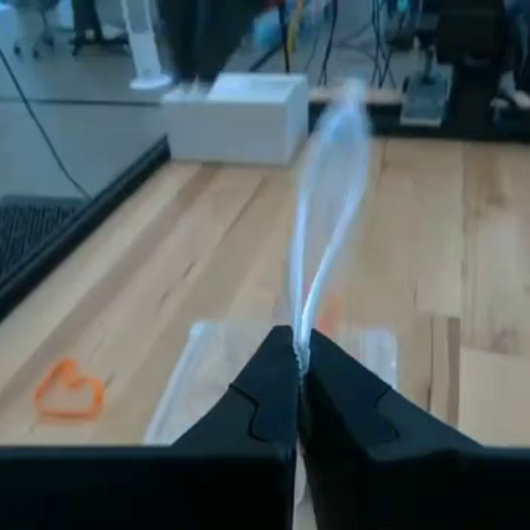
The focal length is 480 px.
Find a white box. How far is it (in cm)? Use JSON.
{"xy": [237, 124], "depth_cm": 56.1}
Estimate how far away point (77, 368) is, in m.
0.35
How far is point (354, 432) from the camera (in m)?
0.06
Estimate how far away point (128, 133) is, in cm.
275.0
